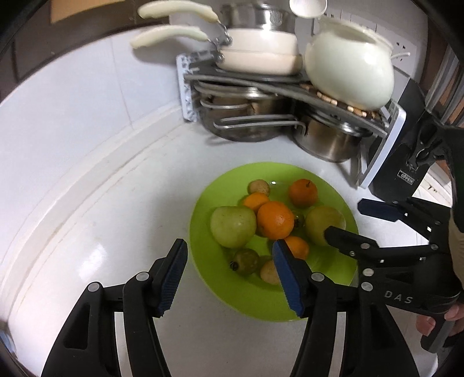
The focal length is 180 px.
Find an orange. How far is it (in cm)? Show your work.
Pixel: (274, 217)
Edges: (256, 220), (294, 220)
Apparent size = 294 - 256 = 38 px
Physical size ~ 4.0 cm
Distance = focal length * physical size / apparent size = 180 * 4.0 / 38 = 18.9 cm
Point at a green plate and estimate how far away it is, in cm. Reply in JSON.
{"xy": [257, 299], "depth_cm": 15.6}
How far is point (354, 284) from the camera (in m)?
0.167
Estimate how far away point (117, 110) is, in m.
0.245
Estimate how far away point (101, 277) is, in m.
0.171
